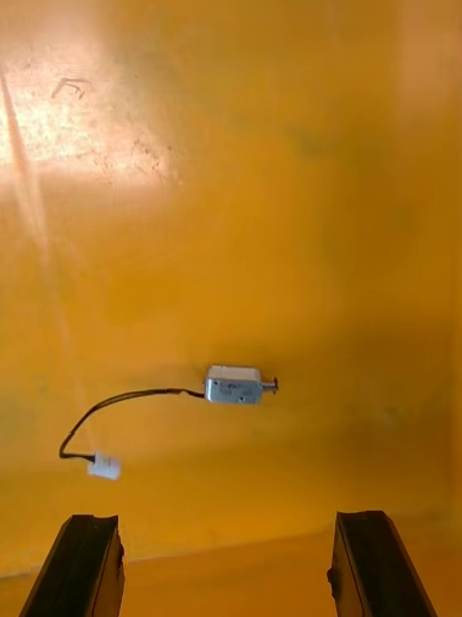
Guess how far point (343, 279) is from the lens.
Answer: around 17.9 cm
Please tell me the depth of point (20, 78) as seen from the camera.
Answer: around 15.1 cm
Which one is farther, camera-wise: point (85, 548) or point (85, 166)?
Answer: point (85, 166)
Which of the two, point (195, 16) or point (437, 440), is further from the camera?
Answer: point (437, 440)
